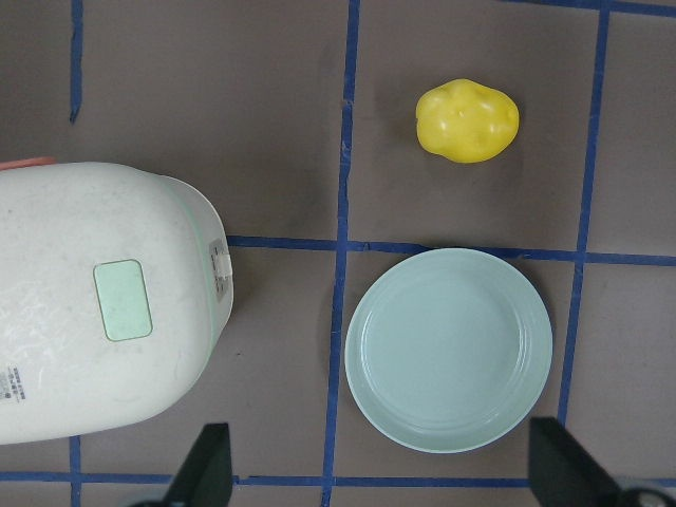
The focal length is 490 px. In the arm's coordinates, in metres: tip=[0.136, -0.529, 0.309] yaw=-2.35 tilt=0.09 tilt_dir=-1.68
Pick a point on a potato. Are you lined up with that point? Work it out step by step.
Potato: at (467, 123)
Where the gripper would land: (330, 296)
Error right in the image ~ 0.118 m
Error up in the image ~ 0.153 m
Image right, in the arm's axes = (cos(yaw), sin(yaw)) = (cos(-2.35), sin(-2.35)) = (-0.703, -0.711)
Image up, in the arm's axes = (-sin(yaw), cos(yaw)) = (0.711, -0.703)
Move = error right * image right + error up * image up = 0.118 * (-0.703, -0.711) + 0.153 * (0.711, -0.703) = (0.026, -0.191) m
Target = tip + move = (0.136, -0.529) + (0.026, -0.191) = (0.162, -0.720) m
Distance to move = sqrt(0.026**2 + (-0.191)**2) = 0.193 m
Lined up (within 0.02 m)? 0.193 >= 0.02, so no
